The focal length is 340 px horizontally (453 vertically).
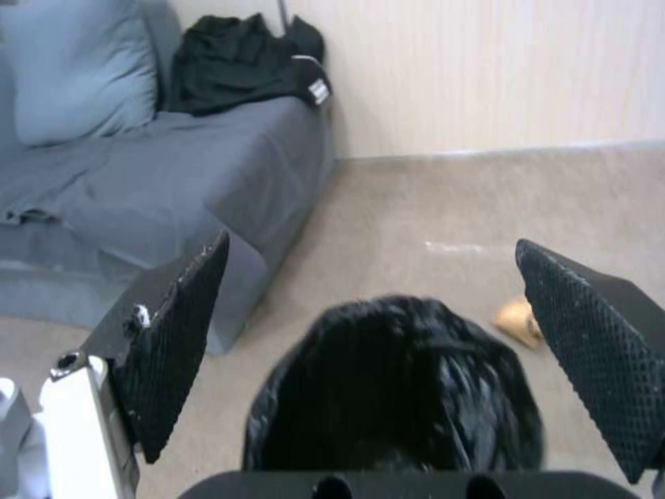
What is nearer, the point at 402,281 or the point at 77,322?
the point at 402,281

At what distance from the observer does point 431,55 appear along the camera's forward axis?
103.5cm

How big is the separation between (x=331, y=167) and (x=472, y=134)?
1.625 ft

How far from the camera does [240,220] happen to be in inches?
27.10

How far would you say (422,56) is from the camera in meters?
1.045

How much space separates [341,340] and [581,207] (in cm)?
75.4

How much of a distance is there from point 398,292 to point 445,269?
118 mm

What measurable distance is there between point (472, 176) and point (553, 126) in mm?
262

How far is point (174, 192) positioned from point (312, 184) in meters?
0.456

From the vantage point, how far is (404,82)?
1.099 m

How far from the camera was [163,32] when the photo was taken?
1.188m

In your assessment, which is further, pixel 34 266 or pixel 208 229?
pixel 34 266

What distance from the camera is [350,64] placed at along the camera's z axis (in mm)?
1130

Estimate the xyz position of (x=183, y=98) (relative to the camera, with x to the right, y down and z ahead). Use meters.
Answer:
(-0.484, -0.374, 1.094)

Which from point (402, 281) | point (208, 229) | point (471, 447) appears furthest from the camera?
point (402, 281)

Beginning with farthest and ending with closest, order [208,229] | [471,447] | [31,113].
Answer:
[31,113]
[208,229]
[471,447]

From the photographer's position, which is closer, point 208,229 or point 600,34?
point 208,229

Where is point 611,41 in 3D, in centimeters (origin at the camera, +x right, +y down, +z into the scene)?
(72.8, -41.4, 87.9)

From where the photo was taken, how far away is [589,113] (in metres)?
0.962

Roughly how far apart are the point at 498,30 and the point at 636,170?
1.483ft

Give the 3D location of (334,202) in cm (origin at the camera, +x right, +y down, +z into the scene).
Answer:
(0.6, -12.1, 110.9)

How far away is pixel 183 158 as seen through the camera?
0.770 metres

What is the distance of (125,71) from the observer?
3.470 ft
